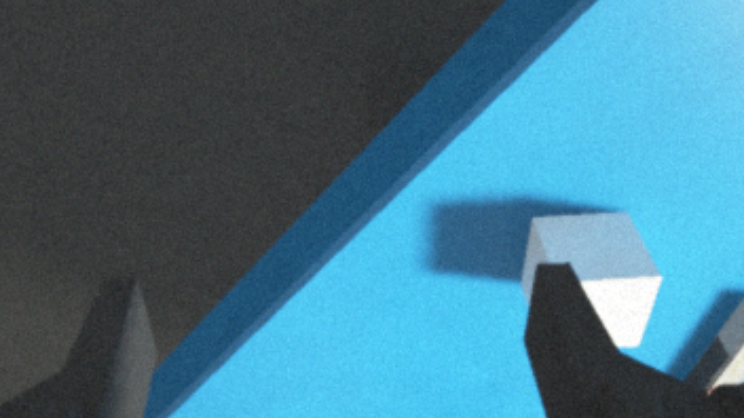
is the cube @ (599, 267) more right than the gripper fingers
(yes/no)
yes
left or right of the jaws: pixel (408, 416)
Right, judging by the image.
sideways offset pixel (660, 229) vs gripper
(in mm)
Something like 90 mm right.
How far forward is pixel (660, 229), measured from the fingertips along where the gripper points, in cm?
About 7.2 cm.
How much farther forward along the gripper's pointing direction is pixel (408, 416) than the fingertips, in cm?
It's 7.5 cm.
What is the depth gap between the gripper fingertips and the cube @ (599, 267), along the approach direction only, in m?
Around 0.051 m forward.
